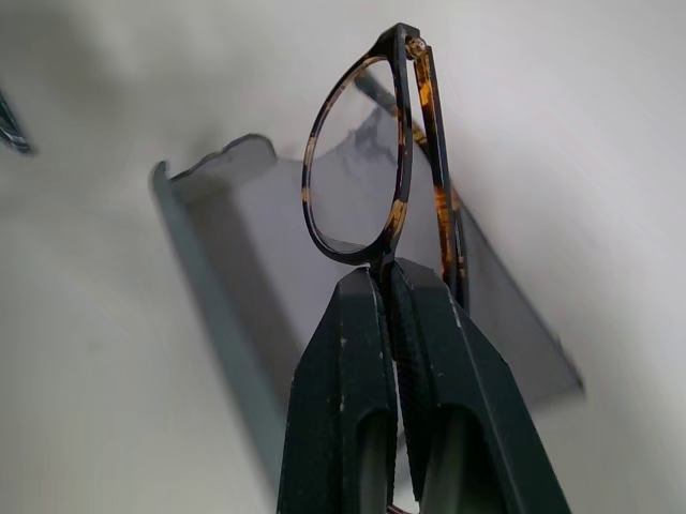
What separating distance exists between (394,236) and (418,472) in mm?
50

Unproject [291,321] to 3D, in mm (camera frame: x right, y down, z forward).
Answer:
(-20, 28, 183)

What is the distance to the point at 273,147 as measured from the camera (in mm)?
220

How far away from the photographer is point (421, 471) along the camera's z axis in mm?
66

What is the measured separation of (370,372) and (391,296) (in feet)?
0.079

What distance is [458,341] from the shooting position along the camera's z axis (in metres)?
0.067

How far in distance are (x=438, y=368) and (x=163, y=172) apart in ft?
0.607

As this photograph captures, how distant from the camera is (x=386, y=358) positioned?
0.066 m

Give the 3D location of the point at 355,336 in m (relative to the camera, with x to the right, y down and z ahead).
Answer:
(0.003, 0.013, 0.068)

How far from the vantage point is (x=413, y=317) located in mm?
72

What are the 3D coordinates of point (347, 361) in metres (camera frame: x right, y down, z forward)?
(0.002, 0.016, 0.064)

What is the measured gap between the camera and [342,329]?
70 millimetres

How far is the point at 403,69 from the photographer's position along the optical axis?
10.0cm

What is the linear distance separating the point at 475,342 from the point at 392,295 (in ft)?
0.066

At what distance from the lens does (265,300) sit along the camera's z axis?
0.187 m

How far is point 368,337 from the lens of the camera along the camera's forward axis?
0.223ft
